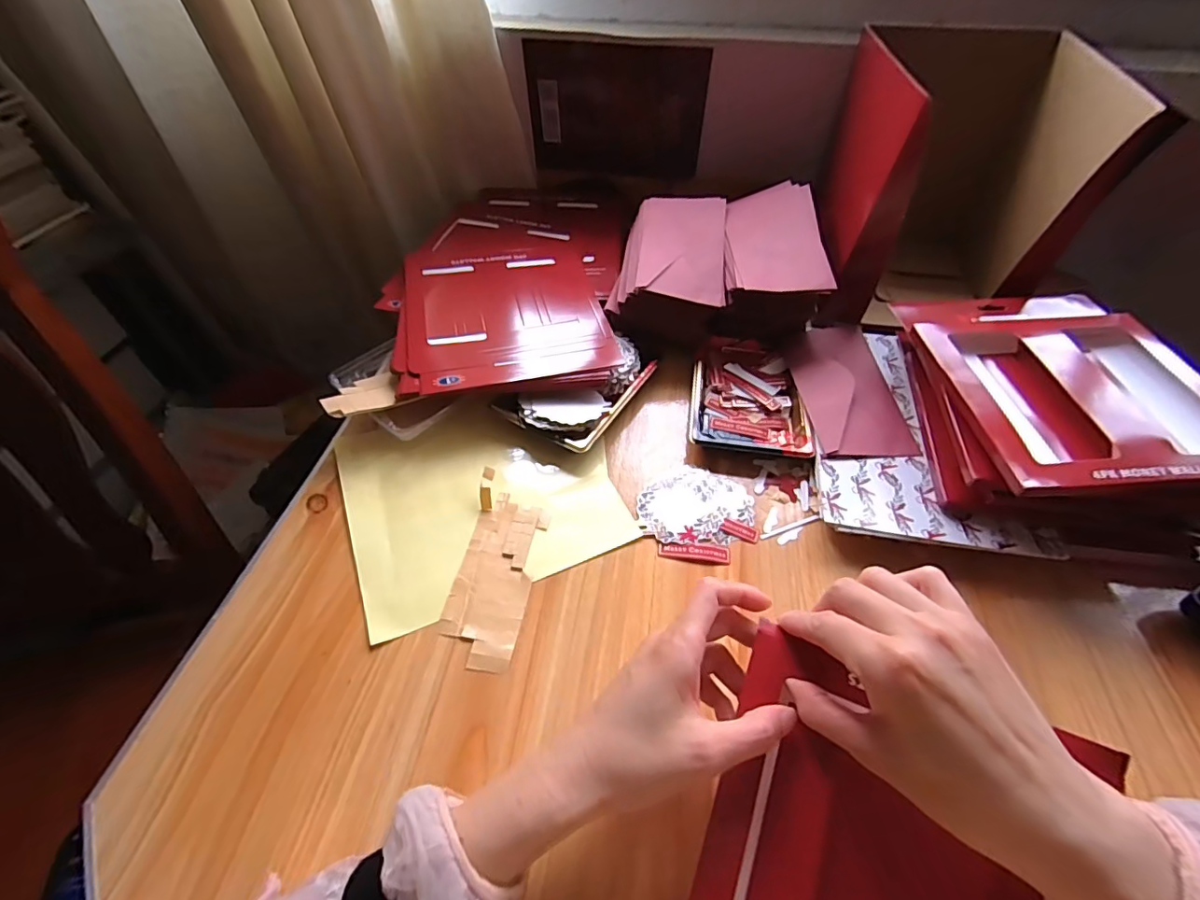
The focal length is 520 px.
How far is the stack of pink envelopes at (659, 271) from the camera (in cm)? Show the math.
Edge pixels: (669, 197), (671, 342)
Physical size ≈ 16.7 cm
Apparent size = √((671 − 669)² + (342 − 197)²) = 145 px
Distance from the camera = focal length × physical size / apparent size = 520 × 16.7 / 145 = 59.9 cm
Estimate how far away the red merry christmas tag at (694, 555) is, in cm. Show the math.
Edge pixels: (657, 550), (730, 557)
Physical size ≈ 6.0 cm
Apparent size = √((730 − 657)² + (557 − 550)²) = 73 px
Distance from the camera = focal length × physical size / apparent size = 520 × 6.0 / 73 = 42.7 cm
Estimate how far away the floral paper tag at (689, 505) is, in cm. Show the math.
Edge pixels: (636, 505), (755, 507)
Physical size ≈ 10.4 cm
Apparent size = √((755 − 636)² + (507 − 505)²) = 119 px
Distance from the camera = focal length × physical size / apparent size = 520 × 10.4 / 119 = 45.4 cm
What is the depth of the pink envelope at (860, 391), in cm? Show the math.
Edge pixels: (809, 329), (873, 457)
Physical size ≈ 14.2 cm
Apparent size = √((873 − 809)² + (457 − 329)²) = 143 px
Distance from the camera = focal length × physical size / apparent size = 520 × 14.2 / 143 = 51.6 cm
